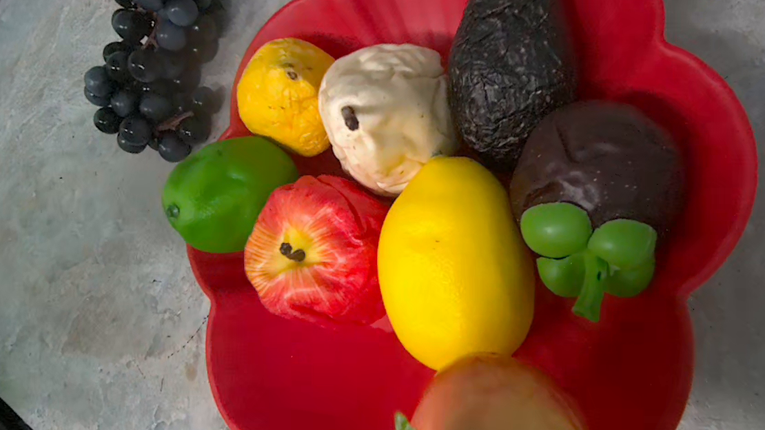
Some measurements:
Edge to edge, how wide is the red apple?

Around 6.1 centimeters

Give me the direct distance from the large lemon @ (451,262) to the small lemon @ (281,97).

Around 11.2 centimeters

